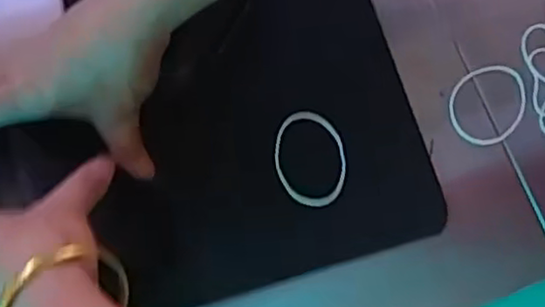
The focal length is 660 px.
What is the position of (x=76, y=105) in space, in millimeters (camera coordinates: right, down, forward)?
(-114, -28, 382)

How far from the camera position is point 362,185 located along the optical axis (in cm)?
50.6

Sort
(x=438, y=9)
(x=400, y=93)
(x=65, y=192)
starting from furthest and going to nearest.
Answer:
(x=438, y=9), (x=400, y=93), (x=65, y=192)

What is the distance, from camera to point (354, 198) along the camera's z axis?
1.672ft

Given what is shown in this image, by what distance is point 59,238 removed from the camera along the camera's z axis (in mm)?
313

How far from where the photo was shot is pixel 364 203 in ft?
1.671

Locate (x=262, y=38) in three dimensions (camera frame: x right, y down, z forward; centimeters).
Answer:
(-0.7, -8.3, 47.3)

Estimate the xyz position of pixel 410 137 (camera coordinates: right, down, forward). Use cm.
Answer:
(10.2, -1.2, 49.1)

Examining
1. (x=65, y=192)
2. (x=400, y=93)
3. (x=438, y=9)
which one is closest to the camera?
(x=65, y=192)

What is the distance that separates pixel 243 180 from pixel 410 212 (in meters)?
0.128

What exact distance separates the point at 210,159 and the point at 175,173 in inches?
1.09

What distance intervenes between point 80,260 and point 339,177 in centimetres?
19.1

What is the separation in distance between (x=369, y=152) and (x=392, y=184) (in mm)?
31

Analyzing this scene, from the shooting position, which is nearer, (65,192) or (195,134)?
(65,192)

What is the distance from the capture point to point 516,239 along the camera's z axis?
49.3 centimetres

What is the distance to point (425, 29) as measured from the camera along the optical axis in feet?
1.810

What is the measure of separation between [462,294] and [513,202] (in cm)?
7.9

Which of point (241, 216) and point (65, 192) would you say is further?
point (241, 216)

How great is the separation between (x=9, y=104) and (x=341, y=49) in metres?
0.230

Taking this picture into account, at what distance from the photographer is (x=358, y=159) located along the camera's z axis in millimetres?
501

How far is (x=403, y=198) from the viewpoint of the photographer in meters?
0.505

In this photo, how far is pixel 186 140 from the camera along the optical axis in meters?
0.495

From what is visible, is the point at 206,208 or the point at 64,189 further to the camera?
the point at 206,208
